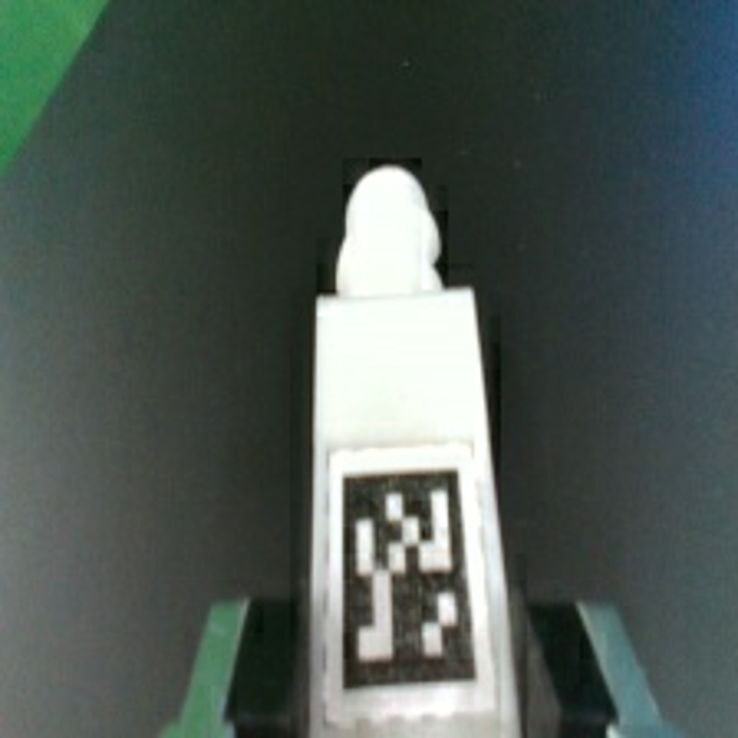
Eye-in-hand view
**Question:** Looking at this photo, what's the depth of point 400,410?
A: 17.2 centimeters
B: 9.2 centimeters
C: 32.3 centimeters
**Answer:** B

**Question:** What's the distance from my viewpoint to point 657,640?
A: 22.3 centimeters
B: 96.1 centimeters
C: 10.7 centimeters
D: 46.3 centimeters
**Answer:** C

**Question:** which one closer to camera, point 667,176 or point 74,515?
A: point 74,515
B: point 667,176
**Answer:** A

